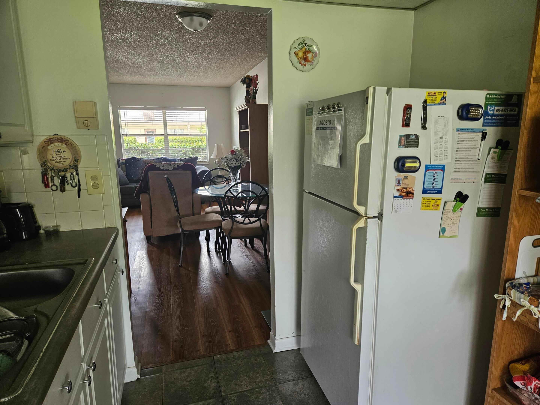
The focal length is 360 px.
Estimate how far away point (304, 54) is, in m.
1.972
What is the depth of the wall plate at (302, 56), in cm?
198.3
